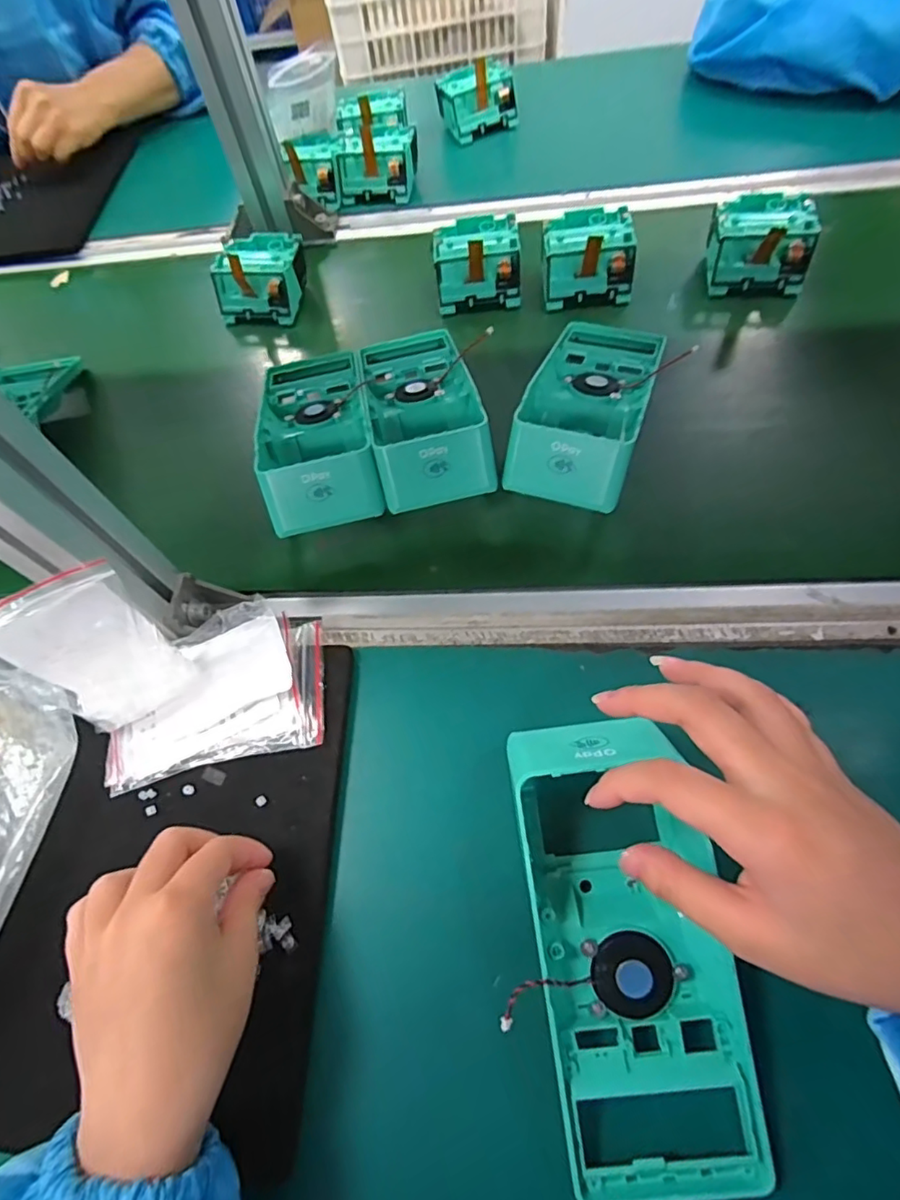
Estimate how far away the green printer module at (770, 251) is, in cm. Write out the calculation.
Edges: (706, 245), (817, 245)
Real span ≈ 9.4 cm
Span in pixels = 817 - 706 = 111 px
Focal length ≈ 560 px
Depth = focal length · real span / span in pixels = 560 · 9.4 / 111 = 47.4 cm
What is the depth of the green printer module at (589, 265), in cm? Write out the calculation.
Edges: (589, 207), (589, 307)
Real span ≈ 8.8 cm
Span in pixels = 307 - 207 = 100 px
Depth = focal length · real span / span in pixels = 560 · 8.8 / 100 = 49.3 cm
